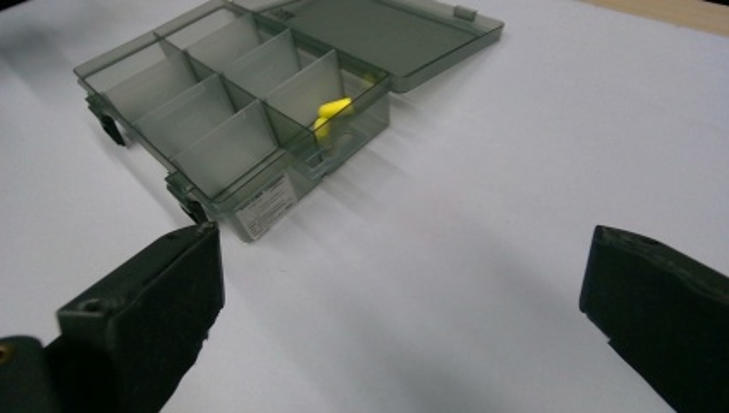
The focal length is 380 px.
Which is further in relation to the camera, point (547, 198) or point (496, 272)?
point (547, 198)

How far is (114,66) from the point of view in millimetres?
282

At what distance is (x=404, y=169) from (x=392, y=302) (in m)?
0.088

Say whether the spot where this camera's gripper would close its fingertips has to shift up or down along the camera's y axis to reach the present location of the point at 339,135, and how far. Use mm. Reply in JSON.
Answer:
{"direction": "up", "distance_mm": 47}

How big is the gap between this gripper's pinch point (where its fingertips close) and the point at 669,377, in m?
0.069

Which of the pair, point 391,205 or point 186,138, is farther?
point 186,138

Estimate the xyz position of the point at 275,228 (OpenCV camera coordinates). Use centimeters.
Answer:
(-5.2, 1.3, 22.1)

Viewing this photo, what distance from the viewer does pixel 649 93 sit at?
0.824 ft

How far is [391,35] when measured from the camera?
322mm

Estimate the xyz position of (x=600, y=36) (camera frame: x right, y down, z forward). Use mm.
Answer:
(190, -135, 297)

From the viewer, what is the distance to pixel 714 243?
184 mm

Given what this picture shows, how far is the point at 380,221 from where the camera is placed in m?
0.216

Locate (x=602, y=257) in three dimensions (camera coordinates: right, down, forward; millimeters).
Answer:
(51, 11, 79)

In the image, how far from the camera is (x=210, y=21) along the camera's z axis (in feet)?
1.025

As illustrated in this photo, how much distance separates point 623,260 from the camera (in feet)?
0.244

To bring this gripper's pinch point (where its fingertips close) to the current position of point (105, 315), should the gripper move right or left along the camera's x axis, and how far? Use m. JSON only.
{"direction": "left", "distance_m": 0.046}

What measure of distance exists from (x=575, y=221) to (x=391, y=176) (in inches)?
4.18

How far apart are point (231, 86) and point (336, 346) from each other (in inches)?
6.95

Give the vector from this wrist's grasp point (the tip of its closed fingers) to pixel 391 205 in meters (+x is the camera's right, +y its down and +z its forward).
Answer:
(0.007, -0.007, 0.110)

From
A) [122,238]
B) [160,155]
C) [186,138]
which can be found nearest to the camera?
[160,155]

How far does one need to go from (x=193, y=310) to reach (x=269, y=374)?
115 mm

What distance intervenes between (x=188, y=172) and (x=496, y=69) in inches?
9.12

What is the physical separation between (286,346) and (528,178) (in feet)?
0.542

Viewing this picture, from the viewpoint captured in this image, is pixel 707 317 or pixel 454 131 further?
pixel 454 131

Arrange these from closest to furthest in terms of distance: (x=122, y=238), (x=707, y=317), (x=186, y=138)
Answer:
(x=707, y=317) < (x=122, y=238) < (x=186, y=138)

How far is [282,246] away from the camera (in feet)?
0.696

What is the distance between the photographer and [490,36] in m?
0.302
